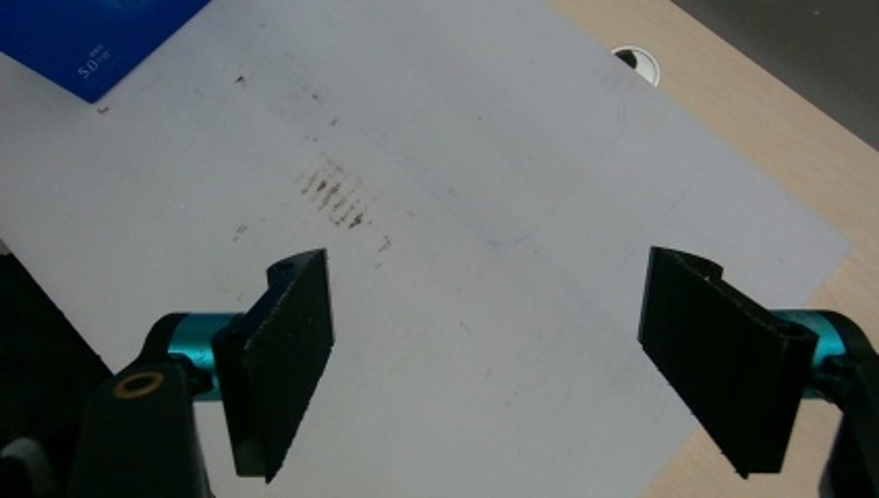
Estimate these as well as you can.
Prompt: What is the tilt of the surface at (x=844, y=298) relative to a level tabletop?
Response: Roughly 0°.

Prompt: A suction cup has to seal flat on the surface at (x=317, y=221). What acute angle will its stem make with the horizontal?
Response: Roughly 89°.

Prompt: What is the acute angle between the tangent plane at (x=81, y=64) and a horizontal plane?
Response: Roughly 89°.

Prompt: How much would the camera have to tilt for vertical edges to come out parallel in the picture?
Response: Roughly 78°.

